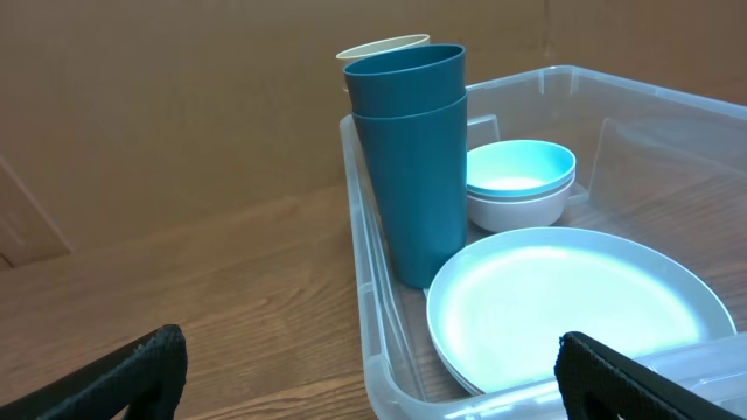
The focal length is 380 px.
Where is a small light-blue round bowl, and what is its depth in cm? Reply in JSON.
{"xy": [517, 168], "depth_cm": 43.7}
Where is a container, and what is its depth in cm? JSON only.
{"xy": [655, 139], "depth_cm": 33.1}
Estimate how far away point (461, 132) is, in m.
0.283
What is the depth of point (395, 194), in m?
0.297
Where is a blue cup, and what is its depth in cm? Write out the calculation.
Position in the image: (405, 82)
Opposite edges: (349, 93), (463, 71)
Size in the image = √((463 − 349)² + (93 − 71)²) = 116 px
True size ≈ 8.0 cm
Depth = focal length × true size ÷ size in the image = 380 × 8.0 ÷ 116 = 26.2 cm
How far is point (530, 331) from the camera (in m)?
0.277
